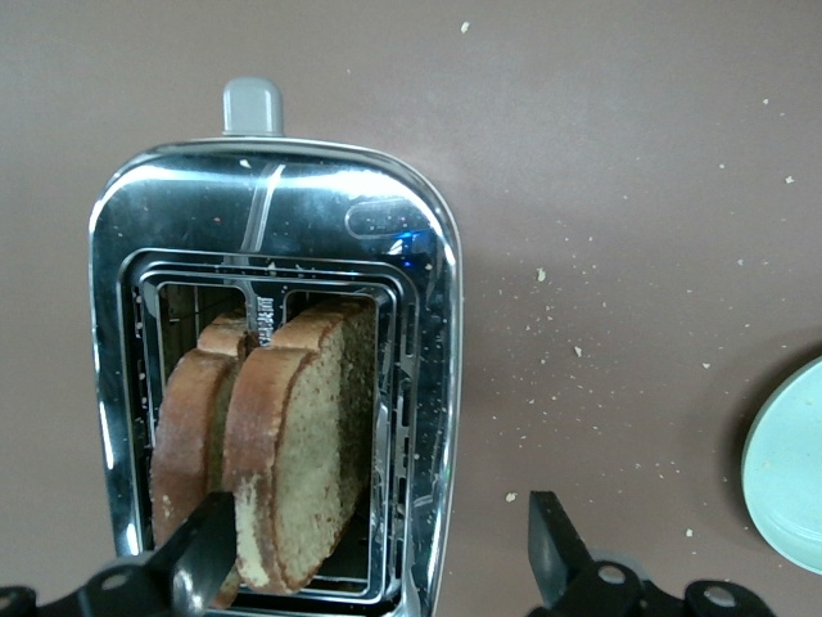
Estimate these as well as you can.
Q1. Looking at this frame, should the TCP go left to align with the toaster located at (252, 219)? Answer in JSON.
A1. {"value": true}

Q2. Looking at this frame, should the TCP go left to align with the blue plate located at (784, 449)? Answer in JSON.
A2. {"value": false}

Q3. Looking at this frame, should the TCP go left to align with the bread slice located at (301, 411)? Answer in JSON.
A3. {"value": true}

